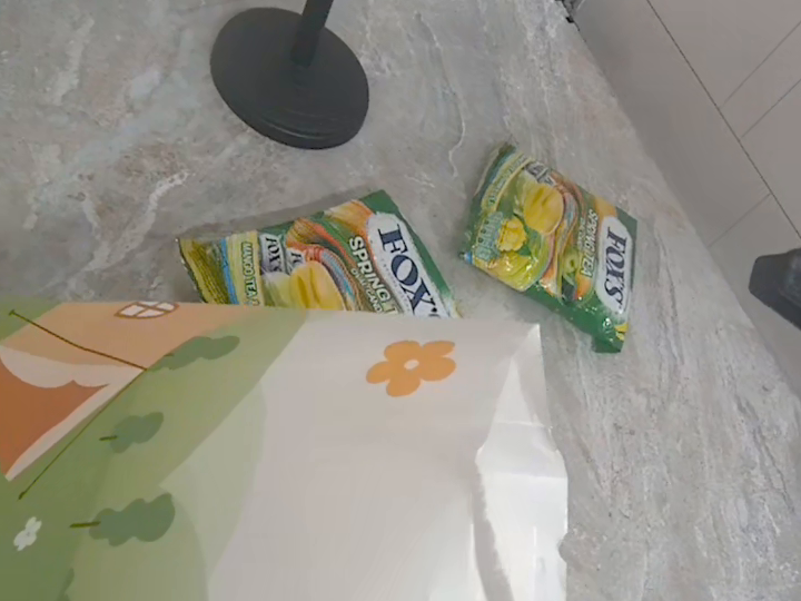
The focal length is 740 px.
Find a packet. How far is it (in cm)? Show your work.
Position in the image: (546, 238)
Endpoints: (475, 198), (629, 292)
Size in the image = sqrt((629 - 475)**2 + (292 - 198)**2) = 180 px
Real size ~ 14.5 cm
Depth = focal length * real size / size in the image = 740 * 14.5 / 180 = 59.6 cm
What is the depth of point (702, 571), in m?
0.53
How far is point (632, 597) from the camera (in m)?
0.49
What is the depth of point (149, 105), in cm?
47.5
